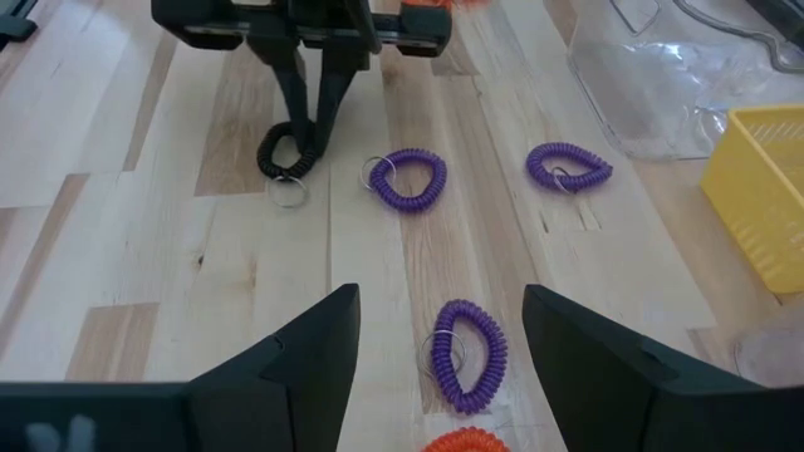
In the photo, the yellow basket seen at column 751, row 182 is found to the right of the gripper.
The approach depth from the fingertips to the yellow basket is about 135mm.
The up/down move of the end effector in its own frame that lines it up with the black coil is 19mm up.
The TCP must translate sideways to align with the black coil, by 98mm to the left.
